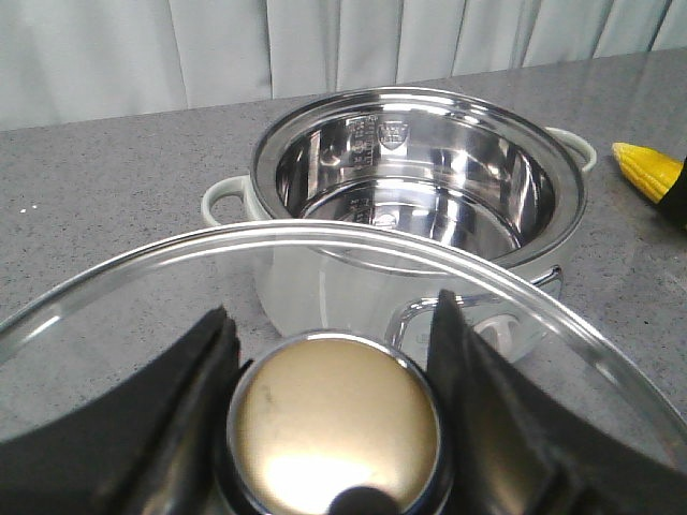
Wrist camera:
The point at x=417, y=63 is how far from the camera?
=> about 789 mm
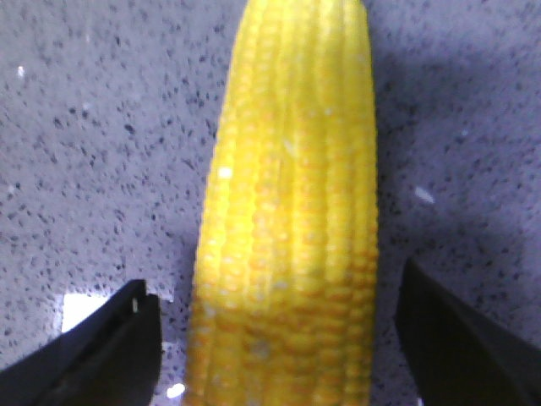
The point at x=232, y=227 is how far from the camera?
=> about 106 mm
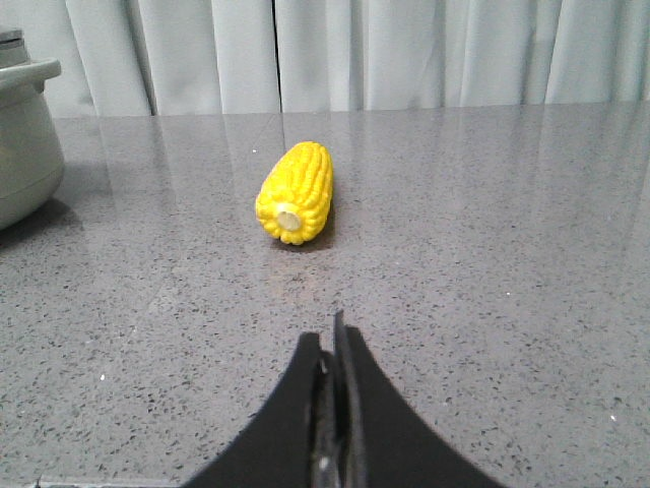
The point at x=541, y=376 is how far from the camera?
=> about 230 mm
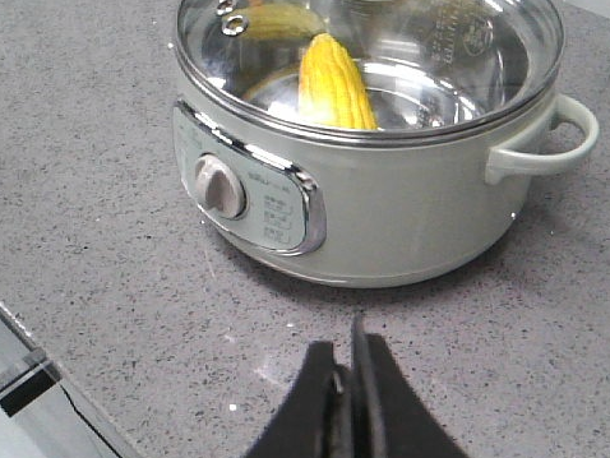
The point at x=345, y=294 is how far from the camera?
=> about 418 mm
